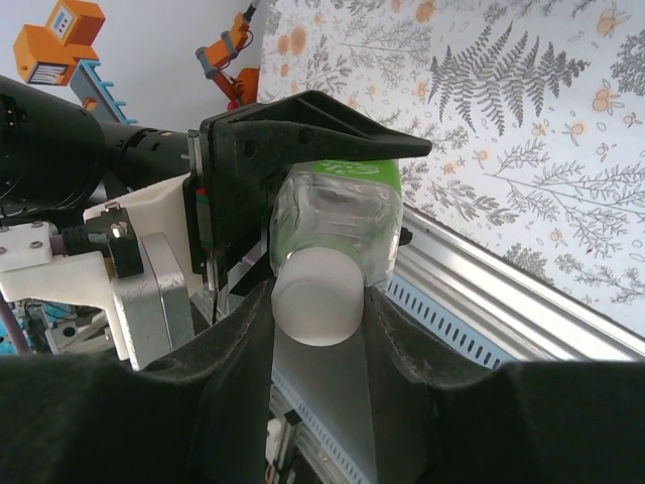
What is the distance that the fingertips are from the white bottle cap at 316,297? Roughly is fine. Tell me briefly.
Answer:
0.02 m in a straight line.
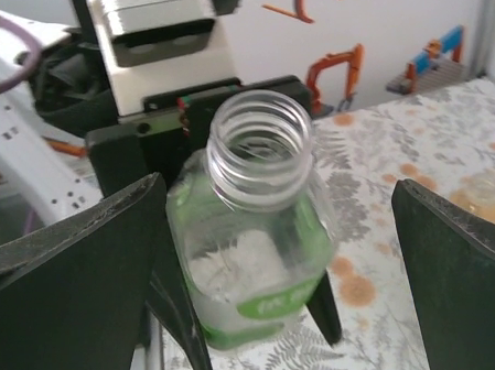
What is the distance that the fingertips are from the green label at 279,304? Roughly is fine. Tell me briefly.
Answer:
0.04 m in a straight line.
